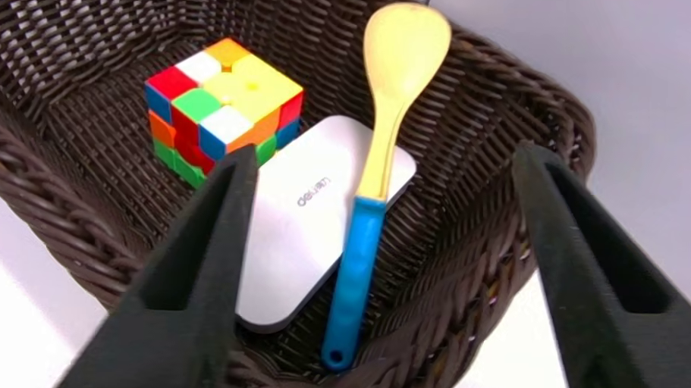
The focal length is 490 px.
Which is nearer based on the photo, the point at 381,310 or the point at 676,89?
the point at 676,89

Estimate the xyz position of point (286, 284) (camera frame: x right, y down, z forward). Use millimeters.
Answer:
(-25, 39, 211)

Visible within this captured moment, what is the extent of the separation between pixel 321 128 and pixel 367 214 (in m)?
0.072

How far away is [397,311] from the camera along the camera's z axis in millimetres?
234

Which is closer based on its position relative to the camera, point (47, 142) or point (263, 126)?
point (263, 126)

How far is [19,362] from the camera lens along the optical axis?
21.6 centimetres

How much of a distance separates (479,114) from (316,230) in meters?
0.101

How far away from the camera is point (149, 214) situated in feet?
0.867

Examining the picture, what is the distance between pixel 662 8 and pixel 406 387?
177mm

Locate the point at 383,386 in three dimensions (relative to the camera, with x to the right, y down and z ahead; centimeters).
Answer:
(1.1, 5.4, 14.0)

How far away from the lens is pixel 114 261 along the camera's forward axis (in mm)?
151

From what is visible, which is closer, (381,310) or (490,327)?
(490,327)

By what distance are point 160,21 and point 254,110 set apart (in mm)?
158

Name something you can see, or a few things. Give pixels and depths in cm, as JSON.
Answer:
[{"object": "white case", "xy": [307, 221], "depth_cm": 22.6}, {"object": "multicoloured cube", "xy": [224, 108], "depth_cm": 23.2}, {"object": "blue-handled spoon", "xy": [384, 153], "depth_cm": 22.1}]

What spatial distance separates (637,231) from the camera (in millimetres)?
251

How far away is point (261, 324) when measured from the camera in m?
0.206

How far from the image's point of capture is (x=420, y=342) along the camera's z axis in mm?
151

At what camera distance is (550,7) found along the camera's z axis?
221mm
